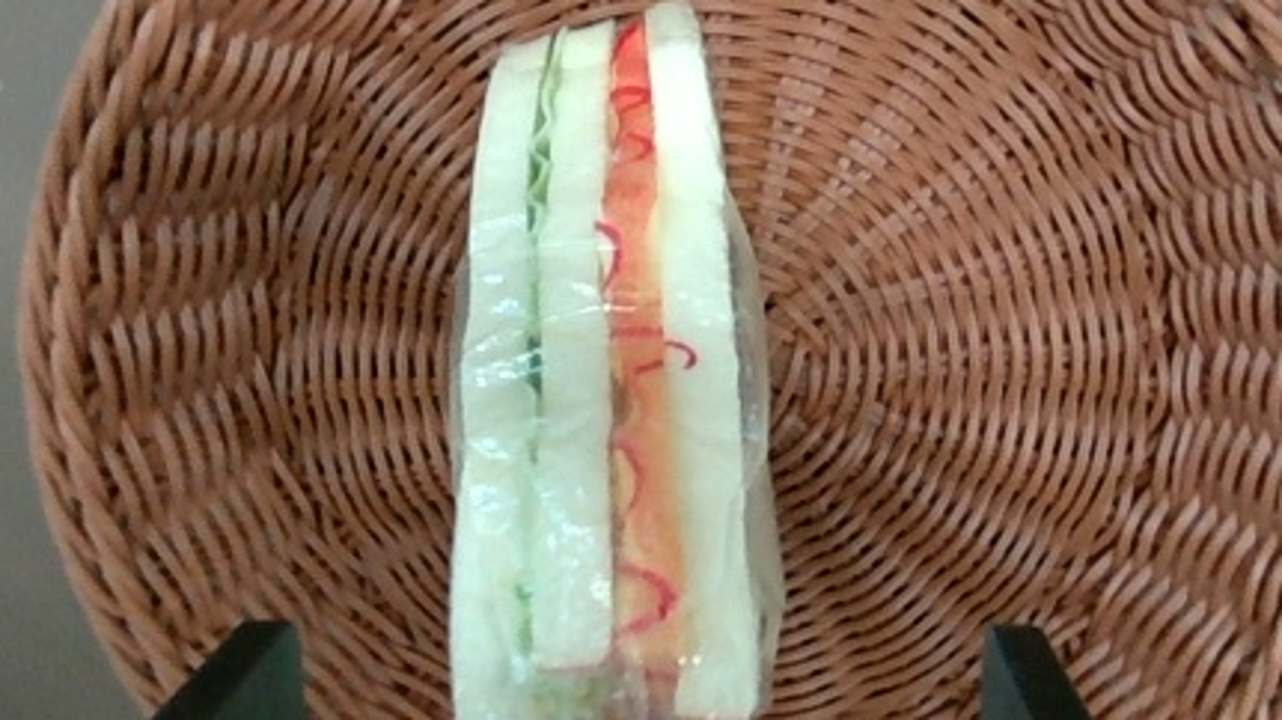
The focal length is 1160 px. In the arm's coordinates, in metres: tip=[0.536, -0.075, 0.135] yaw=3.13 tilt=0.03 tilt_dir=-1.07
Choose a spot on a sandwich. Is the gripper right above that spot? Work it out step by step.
Sandwich: at (608, 453)
Going straight down, the gripper lands at: (660, 594)
Offset right in the image ≈ -0.009 m
Offset up in the image ≈ 0.019 m
Image right, in the arm's axes = (cos(yaw), sin(yaw)) = (cos(3.13), sin(3.13)) = (-1.000, 0.012)
Image up, in the arm's axes = (-sin(yaw), cos(yaw)) = (-0.012, -1.000)
Move = offset right * image right + offset up * image up = -0.009 * (-1.000, 0.012) + 0.019 * (-0.012, -1.000) = (0.009, -0.019) m
Target = tip + move = (0.536, -0.075) + (0.009, -0.019) = (0.545, -0.094) m
Length of the move = sqrt(0.009^2 + (-0.019)^2) = 0.021 m
Lined up (within 0.02 m)? 0.021 >= 0.02, so no
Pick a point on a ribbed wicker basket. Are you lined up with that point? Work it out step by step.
Ribbed wicker basket: at (1116, 230)
Going straight down, the gripper lands at: (660, 594)
Offset right in the image ≈ 0.103 m
Offset up in the image ≈ 0.045 m
Image right, in the arm's axes = (cos(yaw), sin(yaw)) = (cos(3.13), sin(3.13)) = (-1.000, 0.012)
Image up, in the arm's axes = (-sin(yaw), cos(yaw)) = (-0.012, -1.000)
Move = offset right * image right + offset up * image up = 0.103 * (-1.000, 0.012) + 0.045 * (-0.012, -1.000) = (-0.104, -0.044) m
Target = tip + move = (0.536, -0.075) + (-0.104, -0.044) = (0.432, -0.119) m
Length of the move = sqrt((-0.104)^2 + (-0.044)^2) = 0.113 m
Lined up (within 0.02 m)? 0.113 >= 0.02, so no
